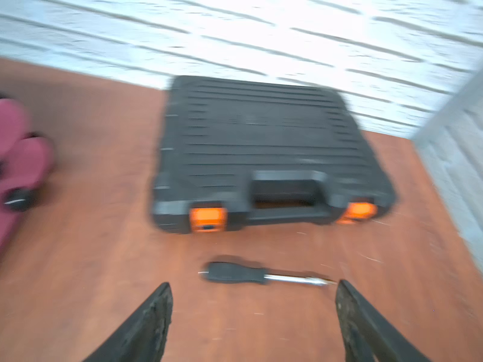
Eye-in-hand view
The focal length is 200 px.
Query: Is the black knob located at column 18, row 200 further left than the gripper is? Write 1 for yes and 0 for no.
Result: 1
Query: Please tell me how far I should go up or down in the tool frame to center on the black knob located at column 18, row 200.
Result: 4.8 cm down
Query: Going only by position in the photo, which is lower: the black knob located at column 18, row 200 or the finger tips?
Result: the finger tips
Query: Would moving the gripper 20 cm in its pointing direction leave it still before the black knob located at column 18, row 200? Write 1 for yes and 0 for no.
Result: 0
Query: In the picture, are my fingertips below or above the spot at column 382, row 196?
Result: below
